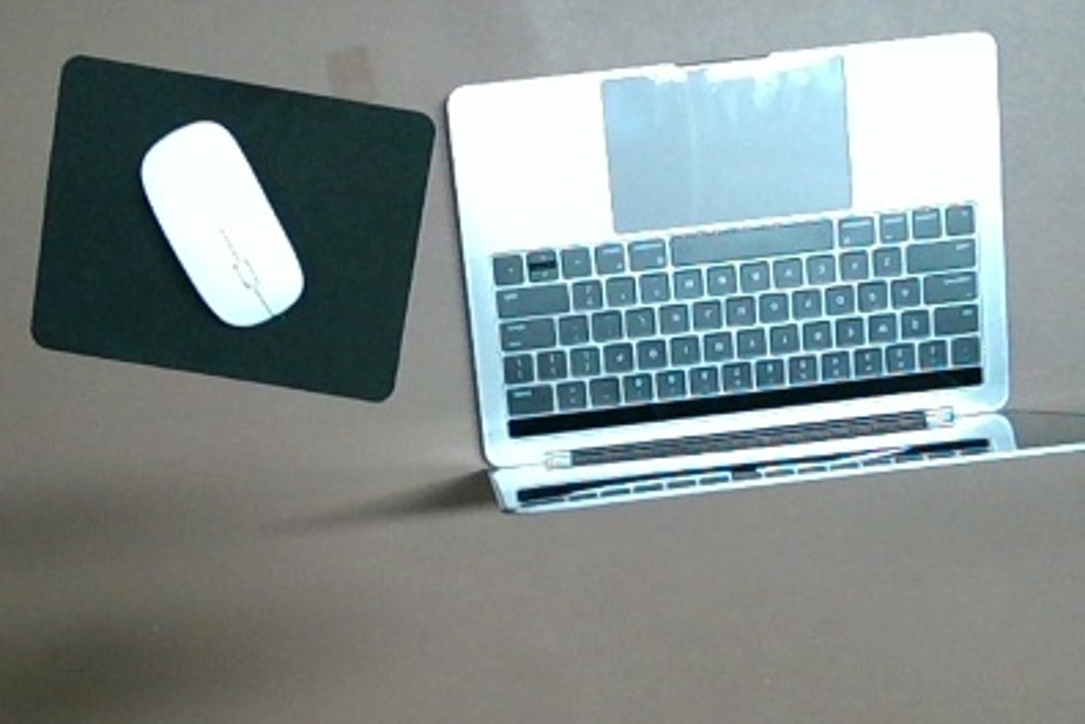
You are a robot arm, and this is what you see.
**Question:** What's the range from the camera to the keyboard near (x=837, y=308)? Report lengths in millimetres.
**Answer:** 595 mm

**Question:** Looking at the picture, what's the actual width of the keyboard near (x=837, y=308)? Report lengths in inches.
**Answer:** 3.9 in

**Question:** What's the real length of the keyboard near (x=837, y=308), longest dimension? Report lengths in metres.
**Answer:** 0.270 m

